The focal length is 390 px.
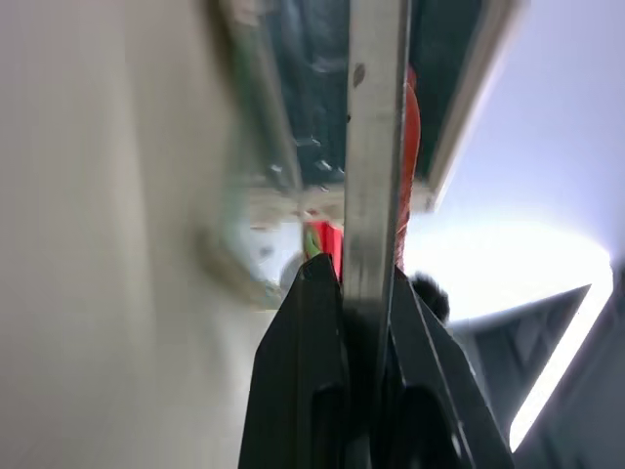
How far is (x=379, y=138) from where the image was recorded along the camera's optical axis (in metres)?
0.061

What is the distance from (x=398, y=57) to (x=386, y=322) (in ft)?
0.139

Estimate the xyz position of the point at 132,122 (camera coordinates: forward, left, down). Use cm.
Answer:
(14.1, 6.6, -4.2)

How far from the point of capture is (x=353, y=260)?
0.064m

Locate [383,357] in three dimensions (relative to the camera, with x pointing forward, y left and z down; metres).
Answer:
(0.064, -0.012, 0.020)

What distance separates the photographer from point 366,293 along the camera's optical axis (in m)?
0.064

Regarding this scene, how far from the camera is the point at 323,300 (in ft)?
0.230

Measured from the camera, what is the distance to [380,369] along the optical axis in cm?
6.4

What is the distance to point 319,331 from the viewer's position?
0.063 m

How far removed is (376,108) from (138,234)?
0.371ft

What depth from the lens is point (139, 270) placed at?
143 millimetres

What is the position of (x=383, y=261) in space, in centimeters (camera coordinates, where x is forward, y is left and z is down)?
(6.3, -1.2, 0.4)

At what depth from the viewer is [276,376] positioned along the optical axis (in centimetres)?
6.0

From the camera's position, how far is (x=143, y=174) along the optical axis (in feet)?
0.479
